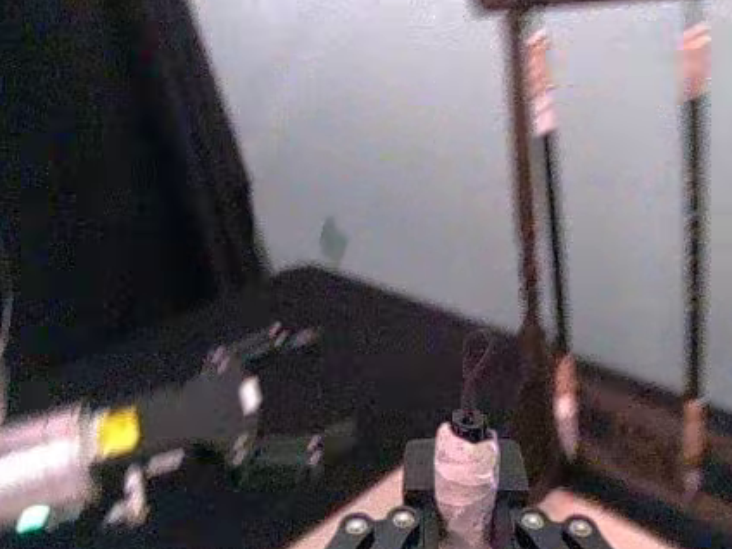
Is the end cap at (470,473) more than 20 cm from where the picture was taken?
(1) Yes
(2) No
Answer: 2
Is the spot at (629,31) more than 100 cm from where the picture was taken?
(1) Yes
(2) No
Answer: 2
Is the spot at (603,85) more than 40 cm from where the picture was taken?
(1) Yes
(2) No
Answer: 1
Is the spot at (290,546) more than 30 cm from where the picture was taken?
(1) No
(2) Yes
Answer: 2
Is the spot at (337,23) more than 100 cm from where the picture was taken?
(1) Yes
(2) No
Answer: 2
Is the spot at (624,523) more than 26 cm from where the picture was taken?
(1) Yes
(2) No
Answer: 1
